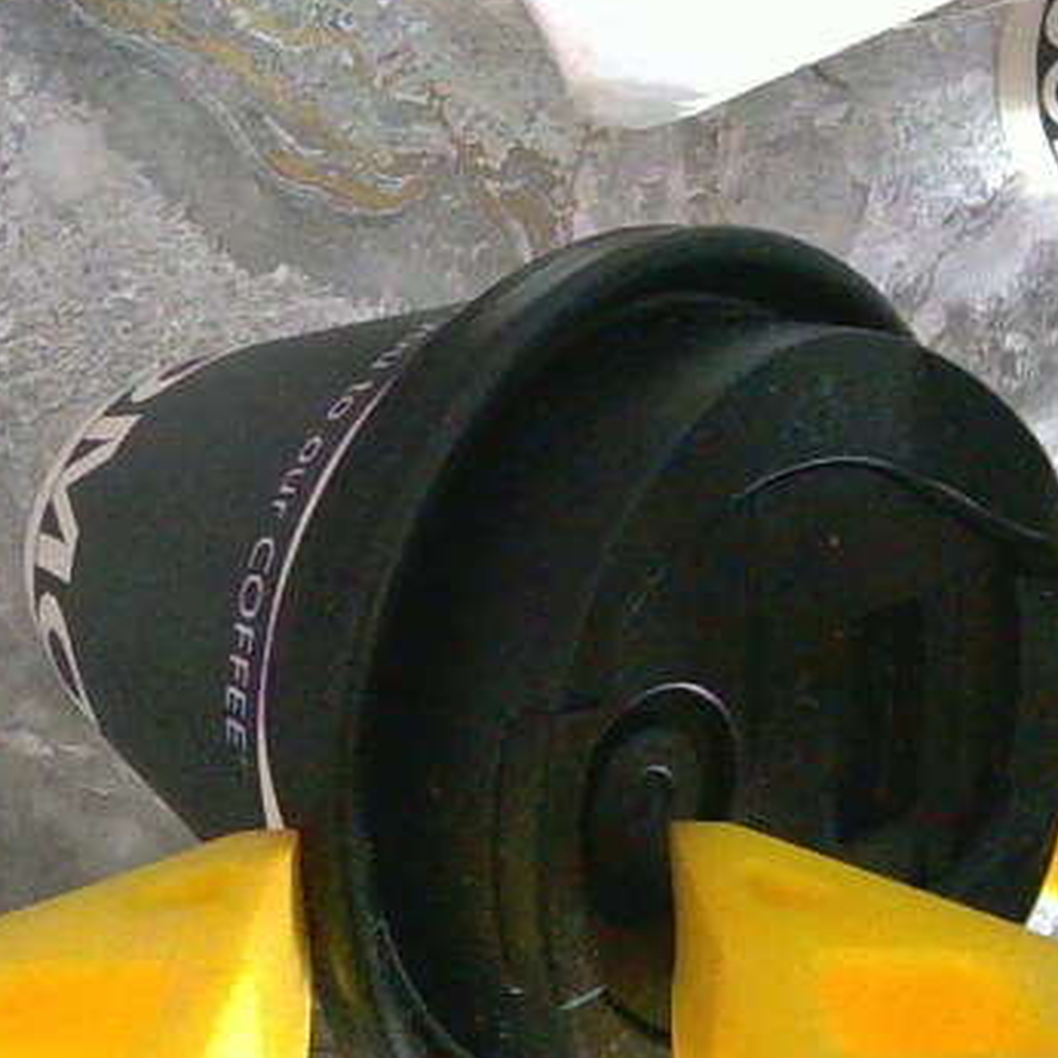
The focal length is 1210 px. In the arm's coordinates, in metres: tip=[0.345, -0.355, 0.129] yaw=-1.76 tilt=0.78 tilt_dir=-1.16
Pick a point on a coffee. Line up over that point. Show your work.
Coffee: at (667, 541)
Spot straight below the gripper: (483, 899)
Gap right in the image ≈ 0.013 m
Gap up in the image ≈ 0.027 m
Image right, in the arm's axes = (cos(yaw), sin(yaw)) = (cos(-1.76), sin(-1.76)) = (-0.188, -0.982)
Image up, in the arm's axes = (-sin(yaw), cos(yaw)) = (0.982, -0.188)
Move = gap right · image right + gap up · image up = 0.013 · (-0.188, -0.982) + 0.027 · (0.982, -0.188) = (0.024, -0.018) m
New position = tip + move = (0.345, -0.355) + (0.024, -0.018) = (0.369, -0.373) m
Distance to move = √(0.024² + (-0.018)²) = 0.030 m
Lined up before the move (within 0.02 m)? 0.030 ≥ 0.02, so no
